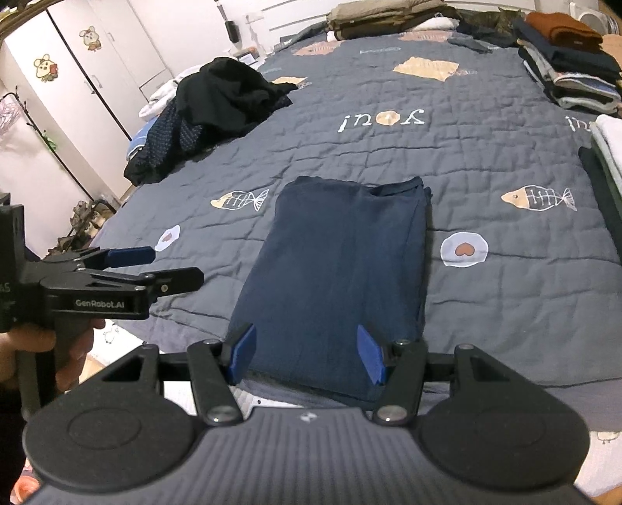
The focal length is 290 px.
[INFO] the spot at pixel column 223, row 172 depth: 66 cm.
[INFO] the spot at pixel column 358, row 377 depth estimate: 29 cm.
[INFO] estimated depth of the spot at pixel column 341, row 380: 29 cm.
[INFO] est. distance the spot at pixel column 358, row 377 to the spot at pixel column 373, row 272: 13 cm.
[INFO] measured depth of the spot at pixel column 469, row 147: 46 cm.
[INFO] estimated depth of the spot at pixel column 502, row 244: 33 cm.
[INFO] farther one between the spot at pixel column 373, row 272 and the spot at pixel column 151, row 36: The spot at pixel column 151, row 36.
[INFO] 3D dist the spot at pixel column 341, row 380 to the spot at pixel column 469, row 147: 47 cm.
